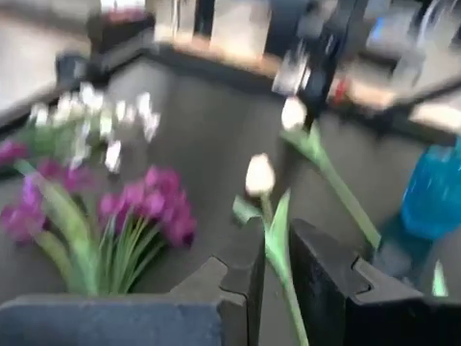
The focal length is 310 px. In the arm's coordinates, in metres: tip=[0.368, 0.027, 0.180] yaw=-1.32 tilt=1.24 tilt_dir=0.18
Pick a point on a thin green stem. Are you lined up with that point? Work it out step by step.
Thin green stem: at (277, 264)
Where the gripper would land if it went straight down: below the image
Gap right in the image ≈ 0.054 m
Gap up in the image ≈ 0.115 m
Image right, in the arm's axes = (cos(yaw), sin(yaw)) = (cos(-1.32), sin(-1.32)) = (0.248, -0.969)
Image up, in the arm's axes = (-sin(yaw), cos(yaw)) = (0.969, 0.248)
Move = gap right × image right + gap up × image up = 0.054 × (0.248, -0.969) + 0.115 × (0.969, 0.248) = (0.125, -0.024) m
Target = tip + move = (0.368, 0.027) + (0.125, -0.024) = (0.493, 0.003) m
Distance to move = √(0.125² + (-0.024)²) = 0.127 m
Lined up (within 0.02 m)? 0.127 ≥ 0.02, so no
